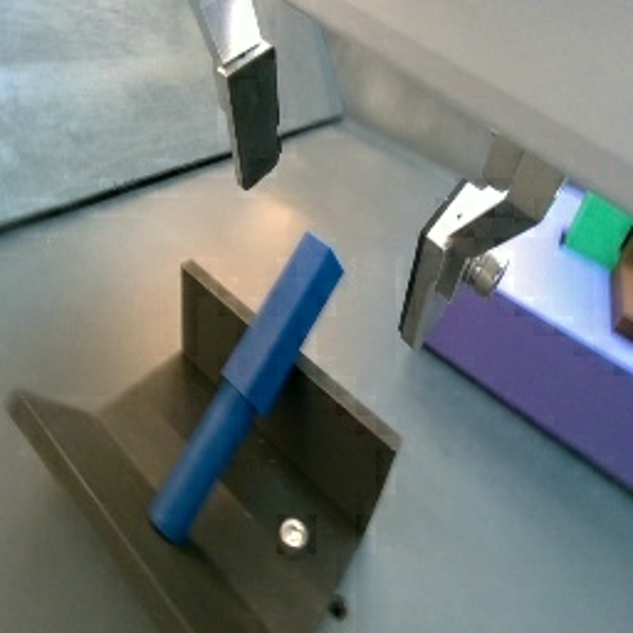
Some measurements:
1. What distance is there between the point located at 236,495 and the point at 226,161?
0.294 m
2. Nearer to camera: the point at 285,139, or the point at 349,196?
the point at 349,196
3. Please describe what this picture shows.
A blue peg with a square-edged upper part and a round lower part leans in a dark, open metal holder on a grey surface, beneath two metal gripper fingers.
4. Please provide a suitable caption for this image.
Blue peg resting in a metal holder
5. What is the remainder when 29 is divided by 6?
The remainder is 5.
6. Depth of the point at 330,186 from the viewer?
0.409 m
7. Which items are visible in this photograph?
A blue peg, a dark metal holder with a screw, two gripper fingers, a purple block-like object, and a green piece are visible.
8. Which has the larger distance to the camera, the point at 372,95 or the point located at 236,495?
the point at 372,95
